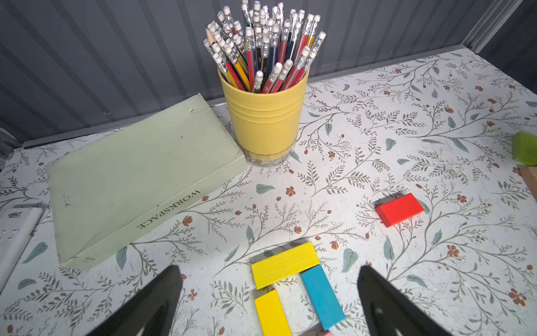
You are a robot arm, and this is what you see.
Would pulling the red block at pixel (x=405, y=207) toward the yellow building block at pixel (x=286, y=264) mean dragging it to the left in the image? Format: JSON
Answer:
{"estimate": "yes"}
If you rotated this photo by 180 degrees, would the light blue block at pixel (x=329, y=310) be the lower of the two, compared with the red block at pixel (x=405, y=207)? Format: JSON
Answer:
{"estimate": "no"}
If the photo is cropped starting at the upper edge, would the red block at pixel (x=405, y=207) be removed before the light blue block at pixel (x=329, y=310)? Format: JSON
Answer:
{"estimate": "yes"}
Asked which side of the yellow building block at pixel (x=286, y=264) the red block at pixel (x=405, y=207) is on, which answer would be the truth, right or left? Format: JSON
Answer:
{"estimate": "right"}
